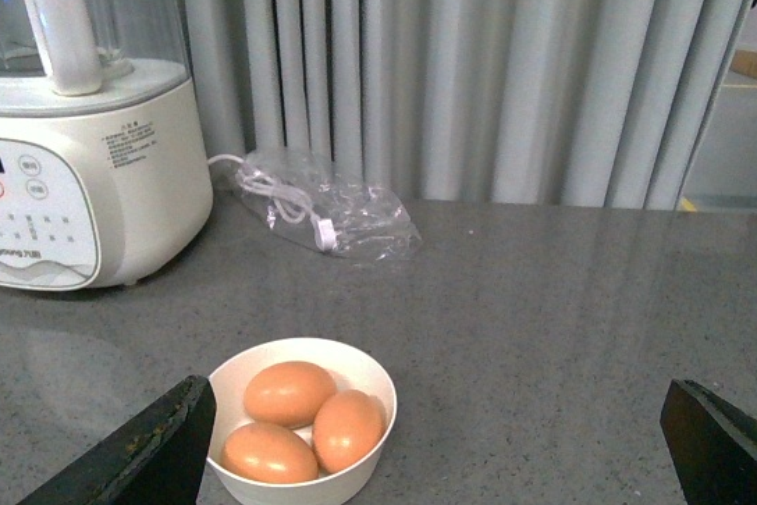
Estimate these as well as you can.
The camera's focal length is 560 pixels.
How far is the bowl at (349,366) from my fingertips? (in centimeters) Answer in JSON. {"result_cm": 27.0}
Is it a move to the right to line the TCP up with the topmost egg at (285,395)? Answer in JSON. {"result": false}
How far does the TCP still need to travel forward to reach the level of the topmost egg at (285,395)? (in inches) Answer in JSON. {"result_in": 7.1}
